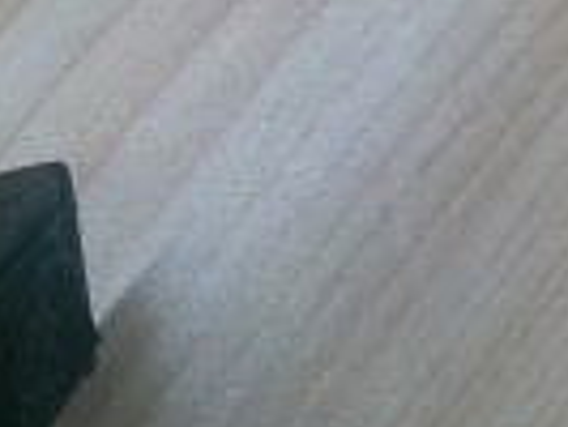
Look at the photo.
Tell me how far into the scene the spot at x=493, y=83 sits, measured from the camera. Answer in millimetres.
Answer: 112 millimetres
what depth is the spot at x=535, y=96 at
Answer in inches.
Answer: 4.4 inches
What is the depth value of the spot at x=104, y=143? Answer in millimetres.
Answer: 115 millimetres
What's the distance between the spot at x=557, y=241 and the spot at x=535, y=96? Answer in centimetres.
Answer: 1.9 centimetres
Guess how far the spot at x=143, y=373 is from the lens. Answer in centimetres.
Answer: 10.3 centimetres
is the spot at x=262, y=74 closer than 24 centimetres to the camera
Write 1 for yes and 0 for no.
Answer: 1
